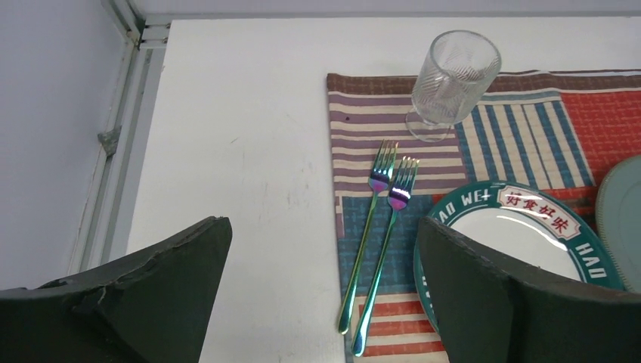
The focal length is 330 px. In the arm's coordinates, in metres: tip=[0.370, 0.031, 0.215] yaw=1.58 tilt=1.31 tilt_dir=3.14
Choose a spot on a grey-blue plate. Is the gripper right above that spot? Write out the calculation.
Grey-blue plate: pixel (620, 190)
Spot straight below the gripper: (316, 284)
Gap right in the image: about 0.335 m
Gap up in the image: about 0.099 m
Image right, in the arm's axes = (cos(yaw), sin(yaw)) = (cos(1.58), sin(1.58)) = (-0.009, 1.000)
Image up, in the arm's axes = (-sin(yaw), cos(yaw)) = (-1.000, -0.009)
Move = gap right * image right + gap up * image up = 0.335 * (-0.009, 1.000) + 0.099 * (-1.000, -0.009) = (-0.102, 0.334) m
Target = tip + move = (0.370, 0.031) + (-0.102, 0.334) = (0.268, 0.365) m
Length of the move = sqrt((-0.102)^2 + 0.334^2) = 0.349 m
Lined up (within 0.02 m)? 0.349 >= 0.02, so no
